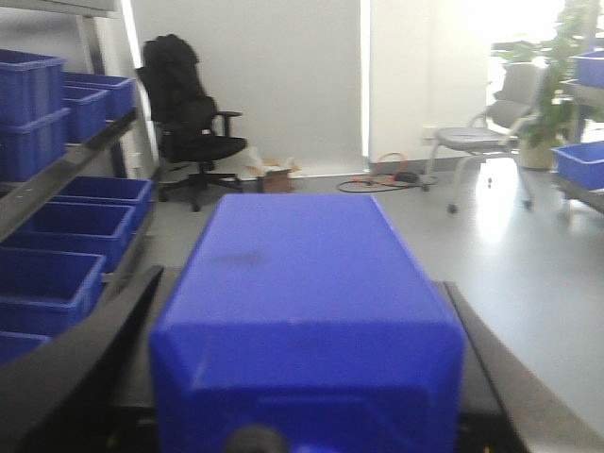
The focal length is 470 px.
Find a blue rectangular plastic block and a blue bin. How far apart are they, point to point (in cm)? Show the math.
Blue rectangular plastic block: pixel (303, 326), depth ~ 7.0 cm
Blue bin: pixel (30, 75), depth ~ 122.5 cm
Difference in the image plane ~ 76.6 cm
Depth difference = 122.5 - 7.0 = 115.5 cm
Straight-line distance = sqrt(difference in the image plane**2 + depth difference**2) = sqrt(76.6**2 + 115.5**2) = 138.6 cm
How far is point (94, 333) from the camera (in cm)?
8.3
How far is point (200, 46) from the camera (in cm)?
323.4
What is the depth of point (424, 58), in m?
3.335
